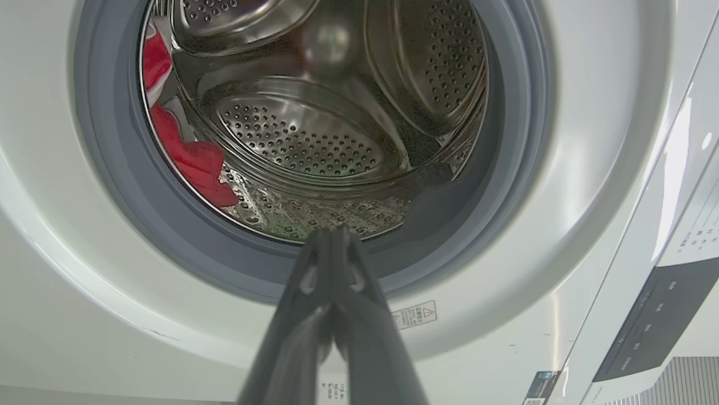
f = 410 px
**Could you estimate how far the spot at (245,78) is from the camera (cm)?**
The spot at (245,78) sits about 68 cm away.

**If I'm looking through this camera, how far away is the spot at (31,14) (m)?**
0.27 m or so.

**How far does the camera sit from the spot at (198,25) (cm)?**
64 cm, roughly.

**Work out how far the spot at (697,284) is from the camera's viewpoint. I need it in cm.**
The spot at (697,284) sits about 38 cm away.

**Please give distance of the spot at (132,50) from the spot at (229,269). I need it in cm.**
Around 20 cm.

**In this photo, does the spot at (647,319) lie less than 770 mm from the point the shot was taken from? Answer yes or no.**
yes

